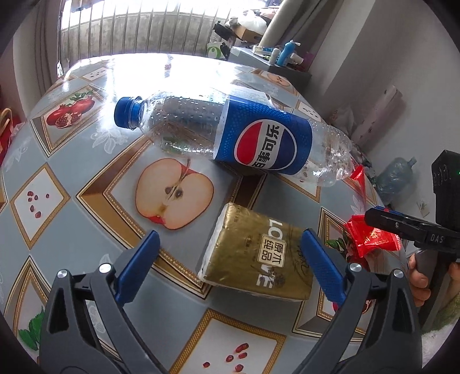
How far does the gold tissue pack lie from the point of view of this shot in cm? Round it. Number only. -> 10
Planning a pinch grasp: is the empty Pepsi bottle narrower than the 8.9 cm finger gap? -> yes
